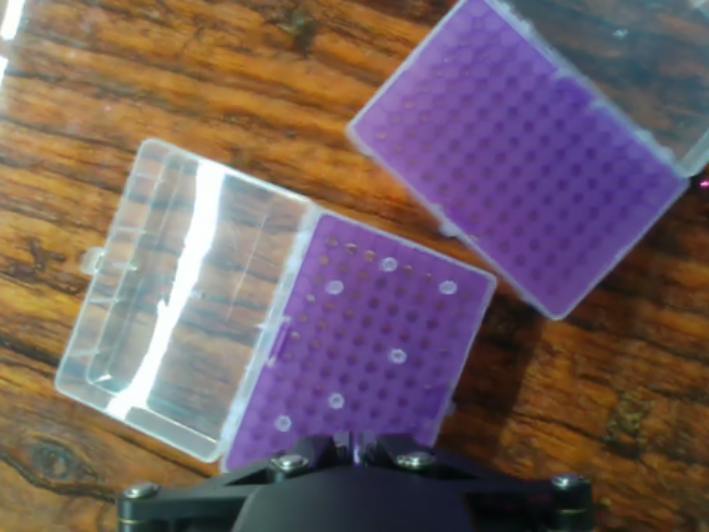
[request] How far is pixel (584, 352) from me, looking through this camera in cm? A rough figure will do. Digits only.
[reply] 33
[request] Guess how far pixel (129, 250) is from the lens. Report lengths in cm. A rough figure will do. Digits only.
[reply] 33
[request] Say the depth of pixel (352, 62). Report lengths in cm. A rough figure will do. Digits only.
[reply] 32
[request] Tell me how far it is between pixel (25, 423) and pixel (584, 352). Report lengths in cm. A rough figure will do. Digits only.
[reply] 28
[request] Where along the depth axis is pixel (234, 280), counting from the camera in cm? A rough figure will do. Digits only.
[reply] 33
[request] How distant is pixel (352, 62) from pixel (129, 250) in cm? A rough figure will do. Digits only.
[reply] 14
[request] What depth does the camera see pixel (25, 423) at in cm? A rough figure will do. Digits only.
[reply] 34
